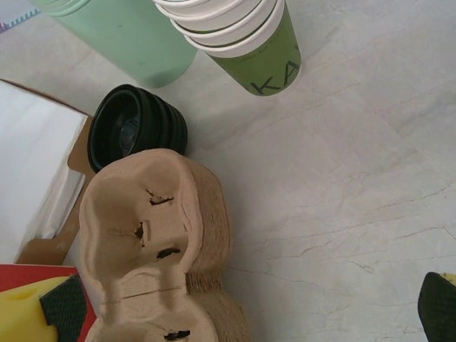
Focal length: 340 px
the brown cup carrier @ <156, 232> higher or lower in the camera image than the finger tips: higher
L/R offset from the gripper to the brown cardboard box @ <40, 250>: left 225 mm
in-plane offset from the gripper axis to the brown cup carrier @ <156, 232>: left 79 mm and down 108 mm
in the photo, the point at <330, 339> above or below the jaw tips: below
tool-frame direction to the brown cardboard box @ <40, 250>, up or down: down
